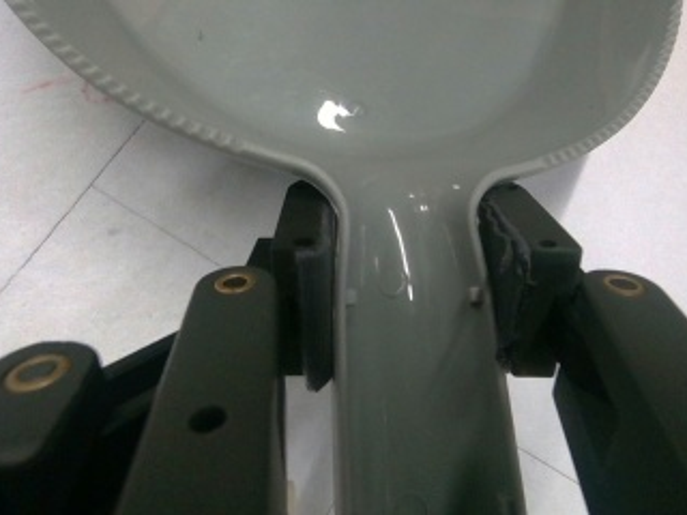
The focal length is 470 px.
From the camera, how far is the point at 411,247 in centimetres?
9.4

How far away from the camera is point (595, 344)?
0.068 metres

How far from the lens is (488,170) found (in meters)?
0.103

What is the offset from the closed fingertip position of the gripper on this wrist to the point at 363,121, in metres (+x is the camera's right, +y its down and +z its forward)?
(-0.006, -0.032, 0.018)

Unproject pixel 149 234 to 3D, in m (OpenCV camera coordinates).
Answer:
(-0.048, -0.006, 0.120)

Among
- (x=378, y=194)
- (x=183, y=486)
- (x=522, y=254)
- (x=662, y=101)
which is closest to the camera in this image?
(x=183, y=486)

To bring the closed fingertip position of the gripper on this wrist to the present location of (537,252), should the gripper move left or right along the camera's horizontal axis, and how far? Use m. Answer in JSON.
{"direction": "right", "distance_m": 0.021}

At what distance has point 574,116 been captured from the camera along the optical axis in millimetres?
116

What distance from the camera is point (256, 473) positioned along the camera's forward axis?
49mm

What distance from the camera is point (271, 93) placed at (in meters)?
0.121

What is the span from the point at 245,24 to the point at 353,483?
11.2 centimetres

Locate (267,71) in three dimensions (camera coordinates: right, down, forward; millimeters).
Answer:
(-19, -48, 122)

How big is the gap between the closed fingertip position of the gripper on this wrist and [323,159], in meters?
0.024

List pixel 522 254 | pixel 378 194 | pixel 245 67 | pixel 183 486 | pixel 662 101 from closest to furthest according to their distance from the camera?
pixel 183 486, pixel 522 254, pixel 378 194, pixel 245 67, pixel 662 101

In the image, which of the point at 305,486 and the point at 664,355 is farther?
the point at 305,486

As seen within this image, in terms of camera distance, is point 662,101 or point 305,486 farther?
point 662,101

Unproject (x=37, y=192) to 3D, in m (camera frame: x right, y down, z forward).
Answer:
(-0.074, -0.016, 0.117)

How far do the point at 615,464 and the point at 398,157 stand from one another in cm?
7.9

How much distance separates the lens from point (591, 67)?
12.7 cm

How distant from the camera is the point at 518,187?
0.100 metres

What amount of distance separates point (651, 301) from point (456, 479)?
0.140ft

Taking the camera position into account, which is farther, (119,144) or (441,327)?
(119,144)

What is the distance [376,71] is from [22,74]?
0.091m

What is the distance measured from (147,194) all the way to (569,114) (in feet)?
0.365

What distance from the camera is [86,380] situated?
60 mm

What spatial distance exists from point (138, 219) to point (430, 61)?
0.091m

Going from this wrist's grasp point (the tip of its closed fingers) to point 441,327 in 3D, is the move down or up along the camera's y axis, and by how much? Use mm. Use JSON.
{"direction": "down", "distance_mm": 18}
